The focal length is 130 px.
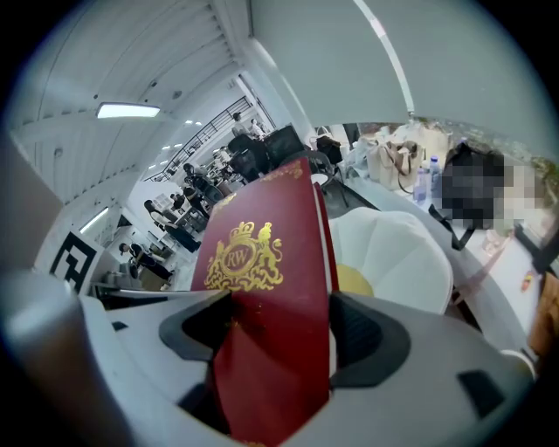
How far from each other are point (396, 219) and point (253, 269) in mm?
608

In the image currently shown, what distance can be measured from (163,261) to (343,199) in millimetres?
5862

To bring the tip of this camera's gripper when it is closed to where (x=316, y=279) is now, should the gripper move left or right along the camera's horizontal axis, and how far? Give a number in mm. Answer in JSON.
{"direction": "right", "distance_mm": 33}

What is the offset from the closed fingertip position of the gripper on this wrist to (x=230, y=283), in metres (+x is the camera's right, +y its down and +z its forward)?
(-0.041, 0.001, 0.009)

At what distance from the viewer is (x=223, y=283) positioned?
118 millimetres

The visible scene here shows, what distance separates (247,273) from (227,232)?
0.055 metres

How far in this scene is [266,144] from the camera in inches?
63.98

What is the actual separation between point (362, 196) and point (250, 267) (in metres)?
1.367

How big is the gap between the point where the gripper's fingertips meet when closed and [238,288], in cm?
3.2

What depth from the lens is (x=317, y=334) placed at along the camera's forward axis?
0.073 metres

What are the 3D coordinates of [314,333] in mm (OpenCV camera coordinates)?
(23, 74, 74)

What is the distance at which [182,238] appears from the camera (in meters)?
2.630

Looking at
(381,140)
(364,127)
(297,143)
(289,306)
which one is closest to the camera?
(289,306)

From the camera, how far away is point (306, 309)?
0.085 metres

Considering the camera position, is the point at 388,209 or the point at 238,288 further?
the point at 388,209

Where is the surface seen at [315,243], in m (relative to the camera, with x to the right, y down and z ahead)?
(0.027, 0.014, 0.103)

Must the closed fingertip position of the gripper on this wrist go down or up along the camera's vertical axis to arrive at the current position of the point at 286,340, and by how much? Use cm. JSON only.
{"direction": "down", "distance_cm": 3.0}

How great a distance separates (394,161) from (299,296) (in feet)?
2.936

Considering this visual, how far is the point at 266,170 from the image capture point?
171.7 cm

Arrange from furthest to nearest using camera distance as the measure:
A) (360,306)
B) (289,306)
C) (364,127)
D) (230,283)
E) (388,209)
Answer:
(364,127) → (388,209) → (230,283) → (289,306) → (360,306)

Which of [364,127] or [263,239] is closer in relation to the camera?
[263,239]

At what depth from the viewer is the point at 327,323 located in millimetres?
75

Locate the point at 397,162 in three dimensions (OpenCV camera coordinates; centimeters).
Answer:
(65.7, -35.6, 56.0)

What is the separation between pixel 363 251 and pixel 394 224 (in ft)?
0.726

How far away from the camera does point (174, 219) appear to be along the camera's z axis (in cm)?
359.2

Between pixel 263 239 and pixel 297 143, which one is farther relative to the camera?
pixel 297 143

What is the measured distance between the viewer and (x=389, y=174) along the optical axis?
625mm
